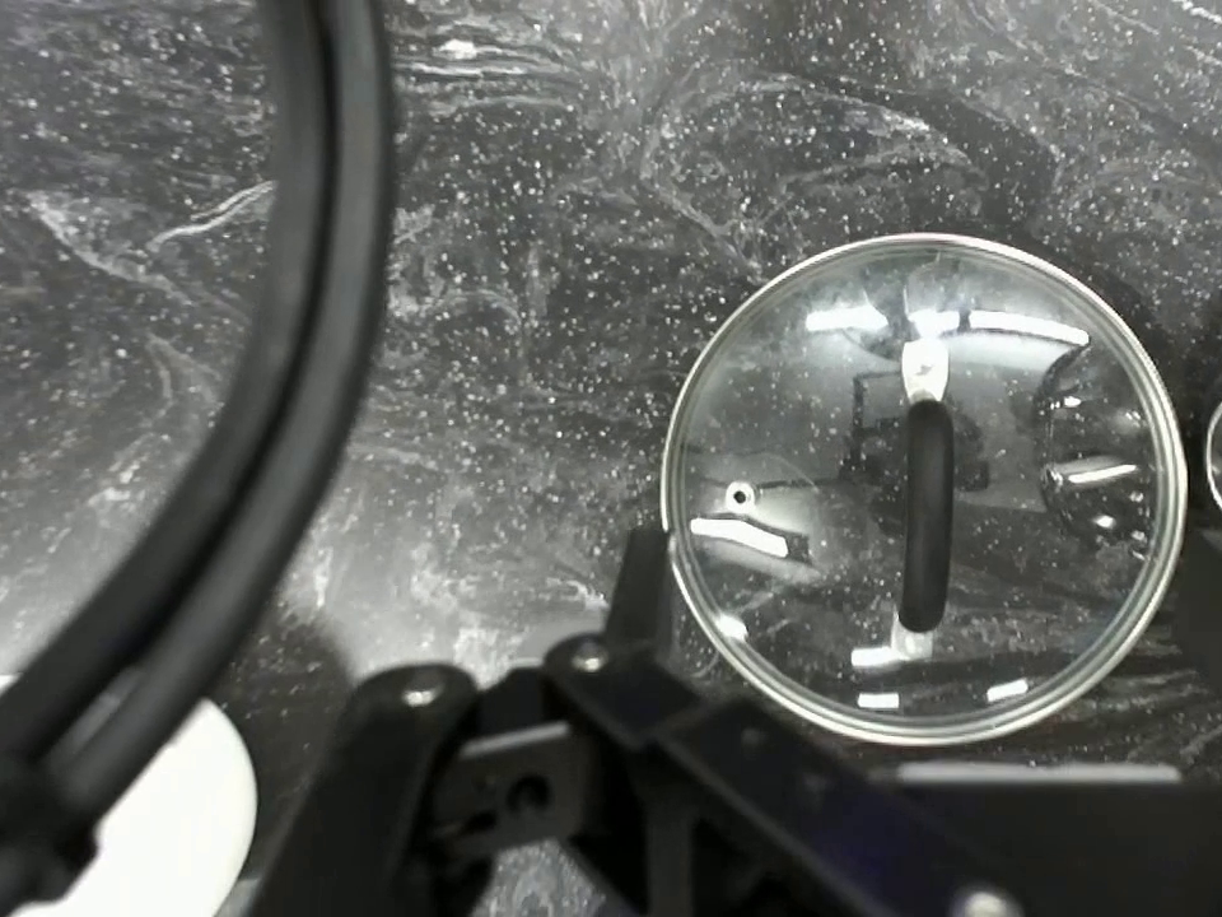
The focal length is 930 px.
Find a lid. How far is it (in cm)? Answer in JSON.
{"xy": [924, 492], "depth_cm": 24.7}
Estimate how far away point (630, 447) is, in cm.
32.6
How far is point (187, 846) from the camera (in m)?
0.342
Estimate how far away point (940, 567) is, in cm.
24.7
